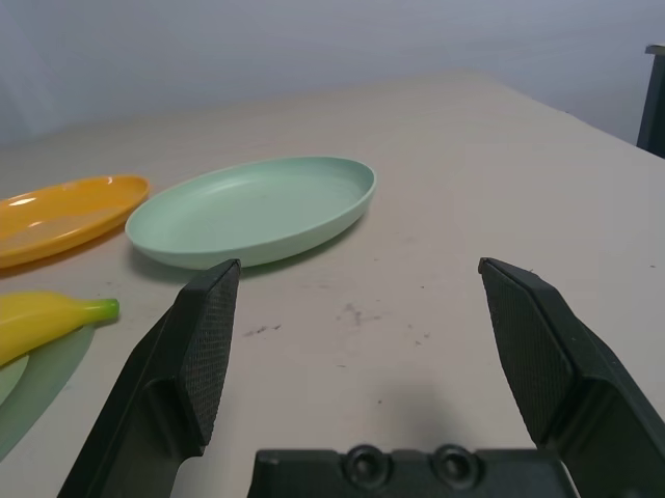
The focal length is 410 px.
From the look of it, point (x=580, y=427) is 8 centimeters from the camera.
The distance from the camera to point (x=556, y=425) is 8 centimeters.
Between point (x=502, y=393) and point (x=110, y=437), the object deeper in the scene is point (x=502, y=393).
The camera sees point (x=605, y=407) at a depth of 7 centimeters.
In this image, the depth of point (x=163, y=409) is roughly 8 centimeters.
The actual distance between point (x=605, y=407) and point (x=110, y=437) is close to 9 centimeters.
